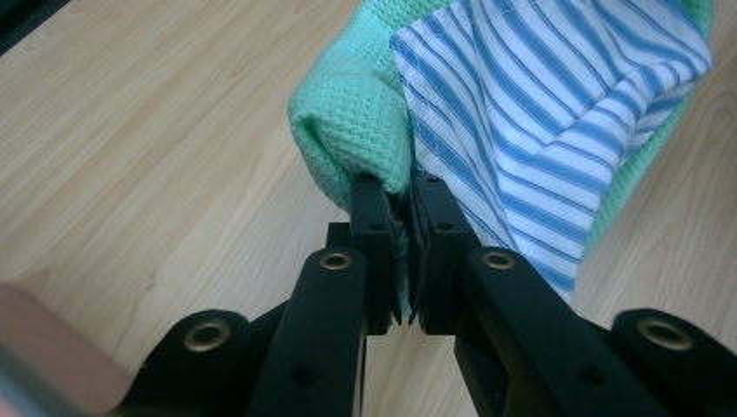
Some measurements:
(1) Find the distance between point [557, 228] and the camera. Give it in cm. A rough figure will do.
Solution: 11
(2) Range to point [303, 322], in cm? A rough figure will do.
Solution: 6
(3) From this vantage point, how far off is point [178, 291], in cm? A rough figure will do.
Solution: 22
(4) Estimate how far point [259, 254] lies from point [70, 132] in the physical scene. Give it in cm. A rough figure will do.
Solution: 18
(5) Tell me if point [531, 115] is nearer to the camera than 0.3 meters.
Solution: Yep.
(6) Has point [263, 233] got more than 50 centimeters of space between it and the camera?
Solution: Nope.
